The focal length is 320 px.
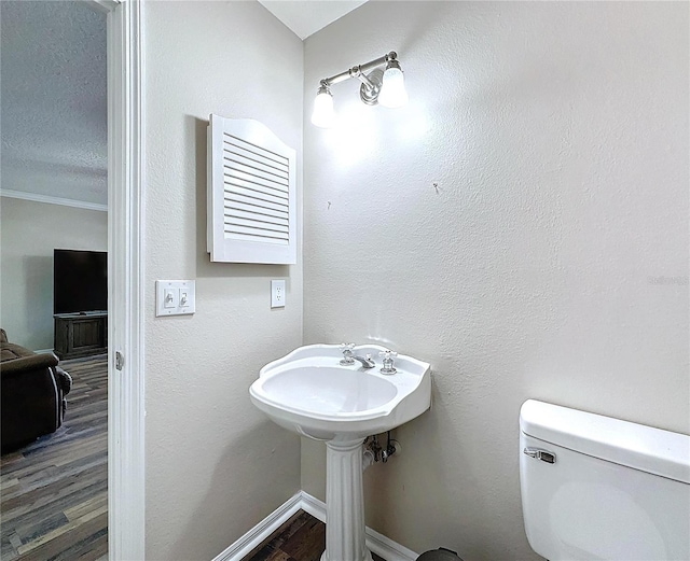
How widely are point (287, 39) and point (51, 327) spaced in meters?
5.80

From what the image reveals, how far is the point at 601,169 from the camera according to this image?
2.89 feet

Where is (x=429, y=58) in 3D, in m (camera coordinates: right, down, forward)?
(0.32, -0.83, 1.19)

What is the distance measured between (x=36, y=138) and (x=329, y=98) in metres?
3.00

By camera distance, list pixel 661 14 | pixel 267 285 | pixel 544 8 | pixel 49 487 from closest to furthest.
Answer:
pixel 661 14
pixel 544 8
pixel 267 285
pixel 49 487

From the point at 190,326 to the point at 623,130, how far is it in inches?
56.8

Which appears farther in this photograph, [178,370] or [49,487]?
[49,487]

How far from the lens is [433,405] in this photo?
3.85 feet

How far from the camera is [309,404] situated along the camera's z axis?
125 centimetres

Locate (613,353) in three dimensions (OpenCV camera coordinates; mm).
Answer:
(734, 200, 869)

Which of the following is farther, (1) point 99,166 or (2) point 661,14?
(1) point 99,166

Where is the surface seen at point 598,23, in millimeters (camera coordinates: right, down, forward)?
(707, -717, 887)

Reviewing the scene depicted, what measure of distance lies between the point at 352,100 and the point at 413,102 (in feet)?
0.97

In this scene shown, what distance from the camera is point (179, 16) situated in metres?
1.10

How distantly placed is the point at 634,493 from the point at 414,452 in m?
0.66

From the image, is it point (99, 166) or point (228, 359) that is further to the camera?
point (99, 166)

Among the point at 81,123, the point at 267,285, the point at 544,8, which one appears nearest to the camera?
the point at 544,8

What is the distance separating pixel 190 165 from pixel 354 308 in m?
0.83

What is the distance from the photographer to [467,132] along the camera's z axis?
1.10 metres

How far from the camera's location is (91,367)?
443 centimetres

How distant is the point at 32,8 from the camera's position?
52.4 inches

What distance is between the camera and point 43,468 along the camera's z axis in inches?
79.4

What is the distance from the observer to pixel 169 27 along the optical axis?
1.07 metres
